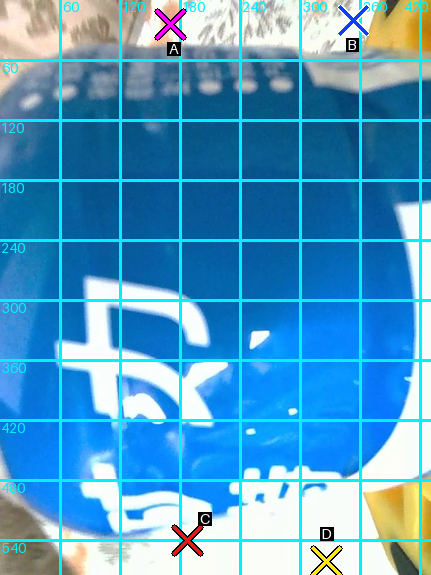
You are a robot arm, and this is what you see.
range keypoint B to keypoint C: 61.1 centimetres
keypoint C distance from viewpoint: 45.6 centimetres
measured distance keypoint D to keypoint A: 61.6 centimetres
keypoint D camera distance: 36.5 centimetres
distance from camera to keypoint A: 40.0 centimetres
